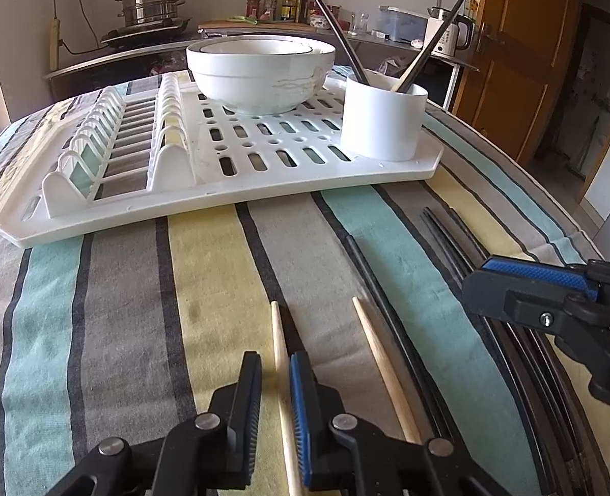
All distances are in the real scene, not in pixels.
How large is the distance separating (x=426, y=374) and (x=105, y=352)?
150mm

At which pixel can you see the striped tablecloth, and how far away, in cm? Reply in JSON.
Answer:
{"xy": [119, 312], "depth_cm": 13.2}

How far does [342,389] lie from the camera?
12.2 cm

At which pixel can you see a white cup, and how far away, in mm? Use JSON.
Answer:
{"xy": [384, 121], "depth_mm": 221}

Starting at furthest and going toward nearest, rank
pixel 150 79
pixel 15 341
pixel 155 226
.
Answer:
1. pixel 150 79
2. pixel 155 226
3. pixel 15 341

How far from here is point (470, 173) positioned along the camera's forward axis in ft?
0.951

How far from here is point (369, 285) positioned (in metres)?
0.164

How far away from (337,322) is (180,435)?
0.314 ft

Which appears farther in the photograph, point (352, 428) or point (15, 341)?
point (15, 341)

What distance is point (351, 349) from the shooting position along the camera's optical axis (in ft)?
0.446

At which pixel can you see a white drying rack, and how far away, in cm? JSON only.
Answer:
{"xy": [312, 180], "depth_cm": 19.9}

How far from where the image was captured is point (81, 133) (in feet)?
0.675

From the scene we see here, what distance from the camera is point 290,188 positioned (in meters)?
0.197

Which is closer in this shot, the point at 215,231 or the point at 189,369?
the point at 189,369

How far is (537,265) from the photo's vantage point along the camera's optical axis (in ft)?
0.365

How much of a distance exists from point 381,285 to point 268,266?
6.2 cm

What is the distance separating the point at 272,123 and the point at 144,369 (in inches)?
9.87

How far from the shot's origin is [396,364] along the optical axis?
132 mm

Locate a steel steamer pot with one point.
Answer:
(152, 6)

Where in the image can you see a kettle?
(452, 34)

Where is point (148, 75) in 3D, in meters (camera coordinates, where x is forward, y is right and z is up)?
(1.055, -0.630, 0.753)

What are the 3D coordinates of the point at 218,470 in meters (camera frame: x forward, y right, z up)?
(0.057, -0.019, -0.051)
